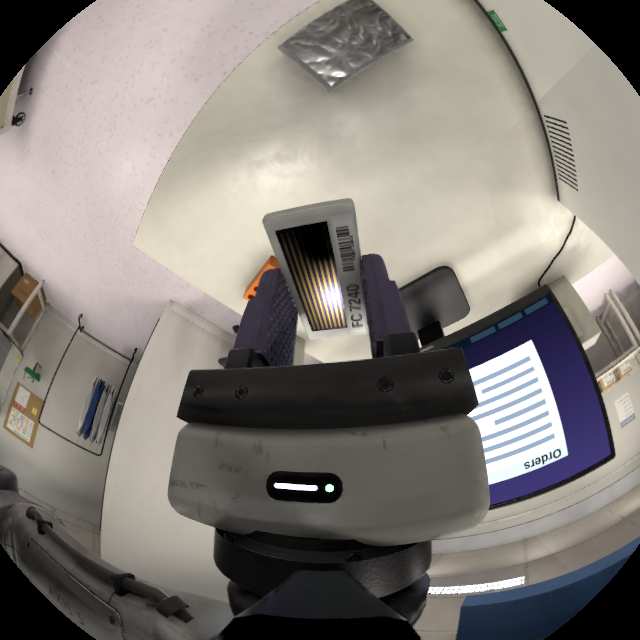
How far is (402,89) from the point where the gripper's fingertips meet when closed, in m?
0.296

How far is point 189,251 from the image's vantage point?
1.268 ft

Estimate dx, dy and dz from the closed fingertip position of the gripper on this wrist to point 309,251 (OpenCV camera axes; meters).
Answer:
(-0.008, -0.015, -0.021)

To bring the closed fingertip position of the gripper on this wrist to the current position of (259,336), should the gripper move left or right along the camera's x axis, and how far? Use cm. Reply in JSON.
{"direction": "left", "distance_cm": 2.7}

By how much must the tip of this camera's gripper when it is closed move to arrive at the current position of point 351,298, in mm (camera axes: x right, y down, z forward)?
(15, 6, 3)

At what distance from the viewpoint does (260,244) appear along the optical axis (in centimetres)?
38.2

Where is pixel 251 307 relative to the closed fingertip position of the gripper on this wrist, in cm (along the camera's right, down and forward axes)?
(-3.4, 1.3, -2.8)

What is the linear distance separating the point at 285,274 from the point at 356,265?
3.7 cm

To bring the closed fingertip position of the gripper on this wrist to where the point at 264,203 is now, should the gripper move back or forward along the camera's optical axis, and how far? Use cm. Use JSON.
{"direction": "forward", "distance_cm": 19.3}

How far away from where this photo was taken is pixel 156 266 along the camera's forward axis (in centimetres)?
148.4

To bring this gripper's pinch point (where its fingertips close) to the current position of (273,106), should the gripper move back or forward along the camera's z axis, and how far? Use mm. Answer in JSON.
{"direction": "forward", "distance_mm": 79}

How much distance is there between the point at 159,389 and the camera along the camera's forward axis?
4.561ft

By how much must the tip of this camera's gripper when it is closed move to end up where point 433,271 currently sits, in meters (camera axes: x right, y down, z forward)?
(0.212, -0.074, 0.275)

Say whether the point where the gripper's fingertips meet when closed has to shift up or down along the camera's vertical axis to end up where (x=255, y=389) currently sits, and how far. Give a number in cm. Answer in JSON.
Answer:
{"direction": "down", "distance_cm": 3.9}

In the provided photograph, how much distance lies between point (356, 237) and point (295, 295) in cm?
4.9

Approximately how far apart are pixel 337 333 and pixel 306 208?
0.089 meters

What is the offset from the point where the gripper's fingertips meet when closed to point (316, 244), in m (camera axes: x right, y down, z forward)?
(-0.005, -0.017, -0.024)

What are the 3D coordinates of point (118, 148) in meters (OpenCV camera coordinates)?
(-1.199, -1.020, 0.754)

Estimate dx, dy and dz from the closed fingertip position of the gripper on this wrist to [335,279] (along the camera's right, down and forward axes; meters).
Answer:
(0.005, -0.003, -0.008)

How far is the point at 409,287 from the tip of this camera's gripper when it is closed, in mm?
353
